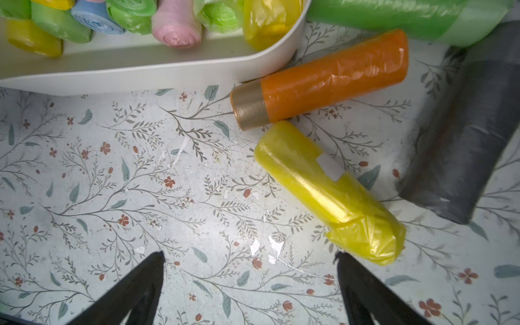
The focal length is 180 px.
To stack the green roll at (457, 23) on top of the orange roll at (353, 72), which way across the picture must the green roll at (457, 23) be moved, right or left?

left

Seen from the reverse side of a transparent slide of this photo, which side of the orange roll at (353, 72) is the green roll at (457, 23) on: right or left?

left

